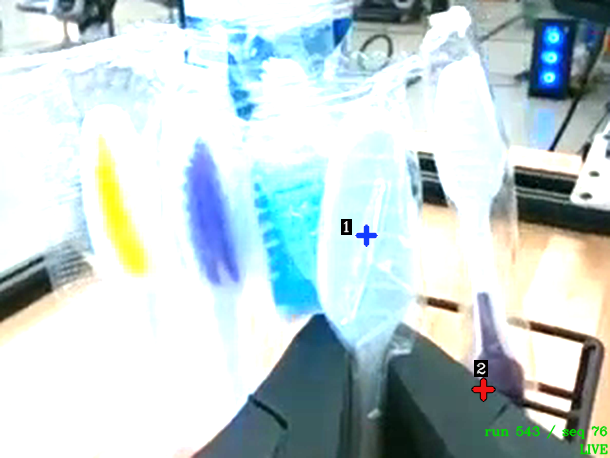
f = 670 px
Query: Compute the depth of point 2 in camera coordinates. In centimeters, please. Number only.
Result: 8
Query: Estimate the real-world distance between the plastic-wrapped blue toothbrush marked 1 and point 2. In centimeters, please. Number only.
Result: 3
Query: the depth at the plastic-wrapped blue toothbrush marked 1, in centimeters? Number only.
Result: 10
